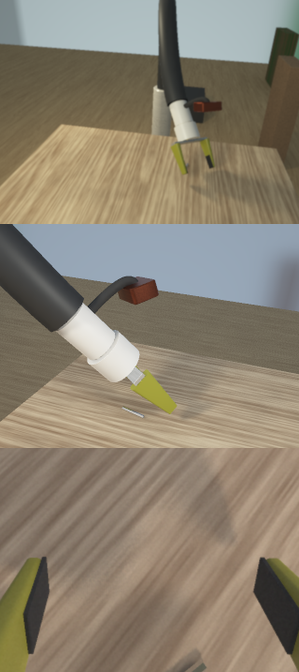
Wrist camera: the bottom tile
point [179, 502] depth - 18.5 centimetres
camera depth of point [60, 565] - 16.5 centimetres
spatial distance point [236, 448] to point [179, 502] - 4.7 centimetres
